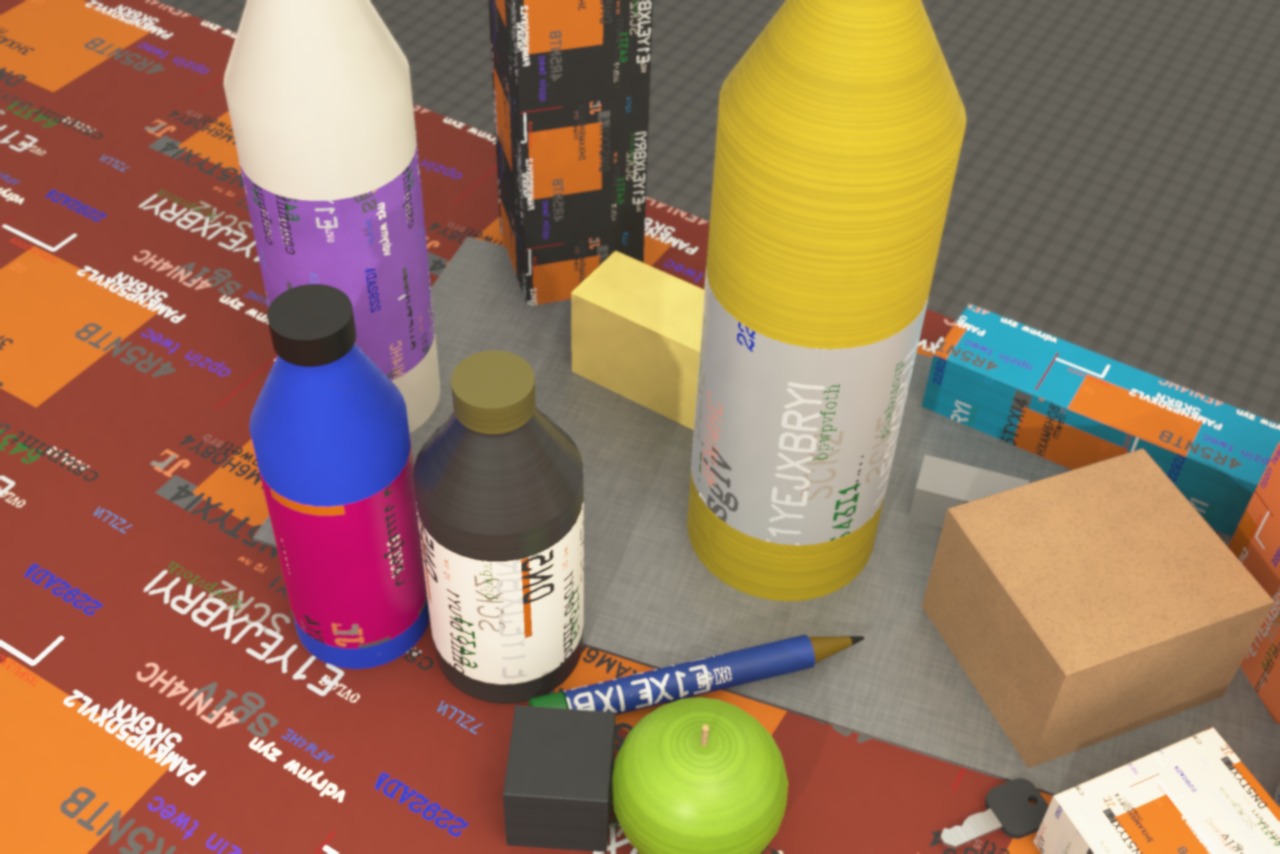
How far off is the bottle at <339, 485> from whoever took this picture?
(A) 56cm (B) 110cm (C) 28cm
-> A
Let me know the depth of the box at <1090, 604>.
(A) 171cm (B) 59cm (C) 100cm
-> B
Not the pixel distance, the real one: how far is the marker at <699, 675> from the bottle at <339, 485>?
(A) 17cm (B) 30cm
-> A
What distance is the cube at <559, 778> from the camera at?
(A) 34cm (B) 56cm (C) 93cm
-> B
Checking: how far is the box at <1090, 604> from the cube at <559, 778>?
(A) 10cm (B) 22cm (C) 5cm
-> B
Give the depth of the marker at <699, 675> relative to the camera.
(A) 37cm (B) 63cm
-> B
